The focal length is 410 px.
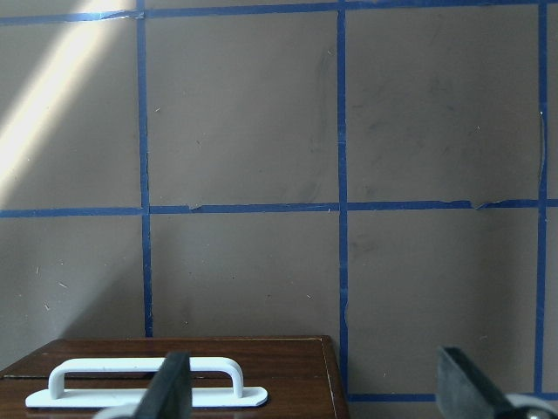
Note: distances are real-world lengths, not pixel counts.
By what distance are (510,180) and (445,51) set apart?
17.1 cm

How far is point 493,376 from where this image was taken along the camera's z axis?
19.37 inches

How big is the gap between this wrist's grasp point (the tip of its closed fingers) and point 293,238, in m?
0.33

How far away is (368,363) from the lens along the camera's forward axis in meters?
0.50

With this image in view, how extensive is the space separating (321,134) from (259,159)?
80 mm

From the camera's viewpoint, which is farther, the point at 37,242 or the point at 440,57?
the point at 37,242

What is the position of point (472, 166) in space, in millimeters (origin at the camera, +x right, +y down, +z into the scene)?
(228, -53, 480)

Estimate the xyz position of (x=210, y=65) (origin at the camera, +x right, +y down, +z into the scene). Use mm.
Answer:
(-84, -176, 486)

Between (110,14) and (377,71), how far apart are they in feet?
1.08

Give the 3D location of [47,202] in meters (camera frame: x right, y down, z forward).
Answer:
(-0.289, -0.010, 0.503)

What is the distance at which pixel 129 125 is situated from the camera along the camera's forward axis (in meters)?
0.49

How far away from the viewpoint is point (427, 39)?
47.3 centimetres

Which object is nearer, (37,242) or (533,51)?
(533,51)

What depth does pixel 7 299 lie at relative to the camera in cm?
51.1

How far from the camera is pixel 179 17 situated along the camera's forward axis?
48.4 centimetres

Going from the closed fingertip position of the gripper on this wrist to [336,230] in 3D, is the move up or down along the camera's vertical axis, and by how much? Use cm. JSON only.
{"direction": "up", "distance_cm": 3.5}

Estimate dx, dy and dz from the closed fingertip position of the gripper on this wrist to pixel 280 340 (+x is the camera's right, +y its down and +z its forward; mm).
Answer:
(-12, 95, 318)

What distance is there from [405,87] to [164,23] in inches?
11.75

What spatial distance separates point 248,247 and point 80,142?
24.4cm

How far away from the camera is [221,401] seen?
34.4cm

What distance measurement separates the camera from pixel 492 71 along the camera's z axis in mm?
472

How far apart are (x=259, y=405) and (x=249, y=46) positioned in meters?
0.39

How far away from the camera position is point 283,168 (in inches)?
19.26

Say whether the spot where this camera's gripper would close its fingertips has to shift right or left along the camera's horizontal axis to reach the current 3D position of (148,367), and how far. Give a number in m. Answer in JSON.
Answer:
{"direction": "left", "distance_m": 0.124}
